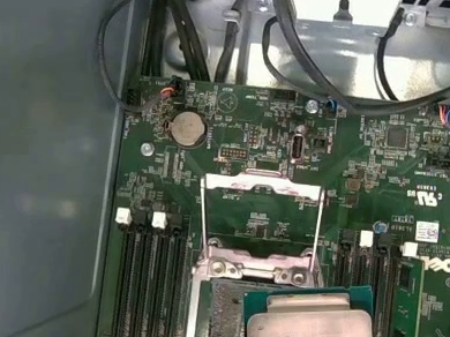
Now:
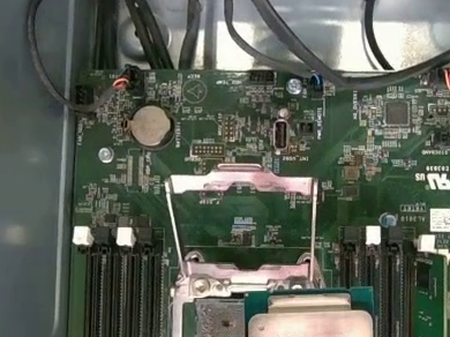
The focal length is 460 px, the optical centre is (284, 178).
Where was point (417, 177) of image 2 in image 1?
[408, 193]
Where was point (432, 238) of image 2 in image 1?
[415, 245]
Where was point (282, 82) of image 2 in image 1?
[302, 102]
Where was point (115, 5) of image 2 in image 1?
[165, 20]
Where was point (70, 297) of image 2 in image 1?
[106, 266]
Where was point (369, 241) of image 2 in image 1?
[363, 244]
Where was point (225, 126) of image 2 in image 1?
[250, 134]
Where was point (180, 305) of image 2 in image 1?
[198, 282]
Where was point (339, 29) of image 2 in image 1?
[355, 60]
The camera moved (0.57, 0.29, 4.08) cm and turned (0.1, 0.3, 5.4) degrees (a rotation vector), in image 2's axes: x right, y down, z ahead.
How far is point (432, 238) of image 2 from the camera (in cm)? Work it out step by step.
In image 1: (415, 245)
Lens distortion: small
Without the rotation = (415, 245) rotated by (-0.1, -0.3, -5.4) degrees = (418, 233)
Disparity in x = 418 - 432 = -14 px
Pixels from centre = 418 - 284 = 134 px
Depth = (focal length * move right - pixels from centre * move ahead) / disparity = (460 * 0.57 - 134 * 4.08) / (-14) = (262.2 - 546.72) / (-14) = -284.52 / (-14) = 20.3 cm
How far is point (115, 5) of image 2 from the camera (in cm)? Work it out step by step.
In image 1: (165, 20)
Lens distortion: small
Without the rotation = (165, 20) rotated by (-0.1, -0.3, -5.4) degrees = (148, 33)
Disparity in x = 148 - 115 = 33 px
Pixels from centre = 148 - 284 = -136 px
Depth = (focal length * move right - pixels from centre * move ahead) / disparity = (460 * 0.57 - (-136) * 4.08) / 33 = (262.2 - (-554.88)) / 33 = 817.08 / 33 = 24.8 cm
